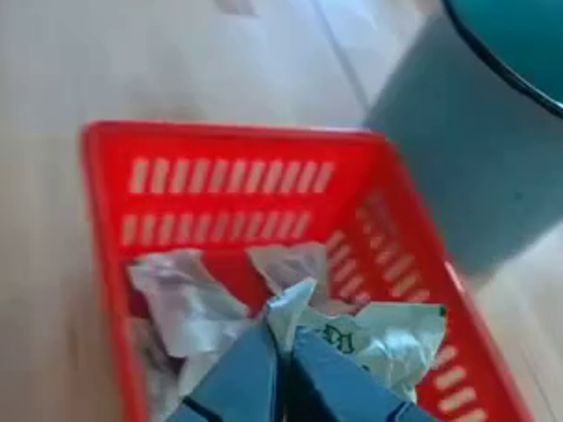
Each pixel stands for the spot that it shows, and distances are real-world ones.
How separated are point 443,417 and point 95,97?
7.62 inches

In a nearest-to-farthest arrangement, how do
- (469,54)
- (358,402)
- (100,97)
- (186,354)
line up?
(358,402) < (186,354) < (469,54) < (100,97)

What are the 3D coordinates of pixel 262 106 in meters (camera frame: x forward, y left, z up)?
(0.306, 0.010, 0.052)

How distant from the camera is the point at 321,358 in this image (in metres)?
0.092

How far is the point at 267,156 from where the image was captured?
21.1 cm

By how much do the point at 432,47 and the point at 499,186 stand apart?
59mm

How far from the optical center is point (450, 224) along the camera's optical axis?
0.260 metres

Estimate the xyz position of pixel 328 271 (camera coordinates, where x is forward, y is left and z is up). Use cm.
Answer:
(24.2, -1.8, -2.4)

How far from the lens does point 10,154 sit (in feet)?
0.759

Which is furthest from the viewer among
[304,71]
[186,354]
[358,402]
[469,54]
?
[304,71]

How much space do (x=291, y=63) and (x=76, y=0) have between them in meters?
0.116

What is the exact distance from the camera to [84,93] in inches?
10.48

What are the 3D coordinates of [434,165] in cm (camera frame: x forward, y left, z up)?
(24.8, -6.0, 1.8)

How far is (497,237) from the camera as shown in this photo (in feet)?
0.860

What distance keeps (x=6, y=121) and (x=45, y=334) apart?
9.8 cm

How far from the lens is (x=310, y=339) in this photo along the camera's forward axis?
10.1cm

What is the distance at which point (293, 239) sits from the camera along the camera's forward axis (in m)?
0.245

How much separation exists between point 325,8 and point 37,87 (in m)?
0.197

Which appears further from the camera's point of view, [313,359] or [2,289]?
[2,289]

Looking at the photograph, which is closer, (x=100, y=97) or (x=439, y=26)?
(x=439, y=26)

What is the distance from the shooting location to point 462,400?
7.40 inches

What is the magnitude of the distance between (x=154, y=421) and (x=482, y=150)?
152 millimetres

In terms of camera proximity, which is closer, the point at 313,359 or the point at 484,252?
the point at 313,359
